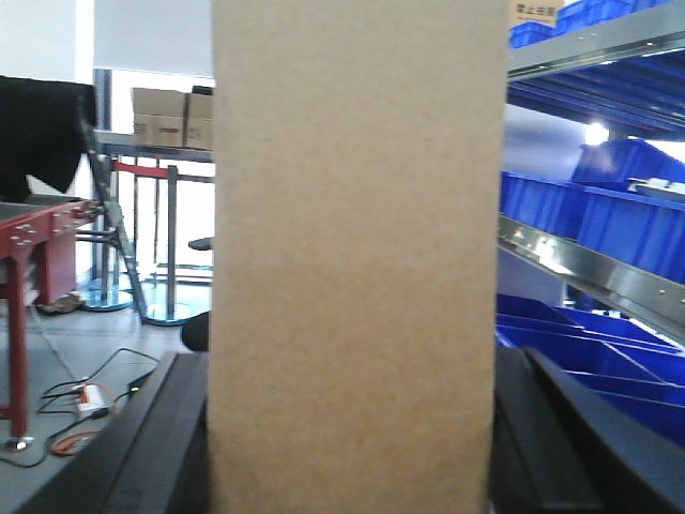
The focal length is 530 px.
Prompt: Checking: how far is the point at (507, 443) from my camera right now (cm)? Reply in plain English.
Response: The point at (507, 443) appears at a camera distance of 8.2cm.

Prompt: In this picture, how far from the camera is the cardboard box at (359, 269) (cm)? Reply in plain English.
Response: The picture puts the cardboard box at (359, 269) at a depth of 8.5cm.

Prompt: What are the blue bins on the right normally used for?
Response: Storing and sorting items

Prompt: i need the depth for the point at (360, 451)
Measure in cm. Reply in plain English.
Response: The z-distance from the camera to the point at (360, 451) is 8.5cm.

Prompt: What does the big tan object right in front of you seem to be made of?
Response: It seems to be made of cardboard.

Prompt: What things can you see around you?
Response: Cardboard boxes, blue bins, metal shelves, a red-framed table, cables

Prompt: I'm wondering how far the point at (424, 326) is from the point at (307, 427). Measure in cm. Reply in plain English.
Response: The real-world distance between the point at (307, 427) and the point at (424, 326) is approximately 2.5cm.

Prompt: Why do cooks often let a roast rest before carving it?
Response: Resting helps the meat keep its juices when it is cut.

